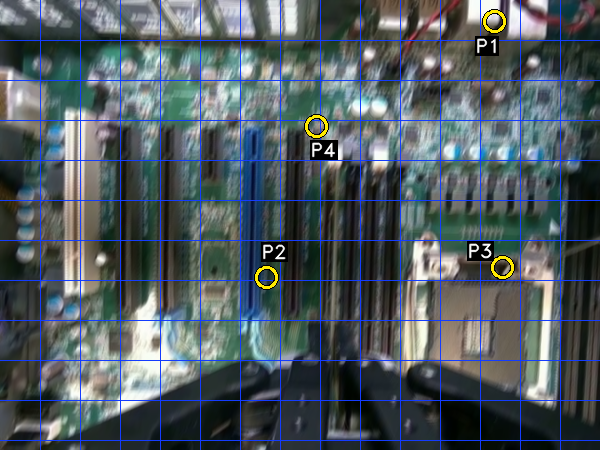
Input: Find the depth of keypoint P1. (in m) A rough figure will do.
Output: About 0.15 meters from the camera.
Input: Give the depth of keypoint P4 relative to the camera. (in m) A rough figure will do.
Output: I'd estimate 0.18 meters.
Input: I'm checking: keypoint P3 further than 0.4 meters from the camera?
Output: no
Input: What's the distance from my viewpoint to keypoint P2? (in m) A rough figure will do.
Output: I'd say 0.18 meters.
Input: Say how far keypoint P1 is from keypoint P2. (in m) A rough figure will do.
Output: Around 0.15 meters.
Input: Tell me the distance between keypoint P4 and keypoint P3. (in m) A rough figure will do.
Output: Best guess: 0.12 meters.
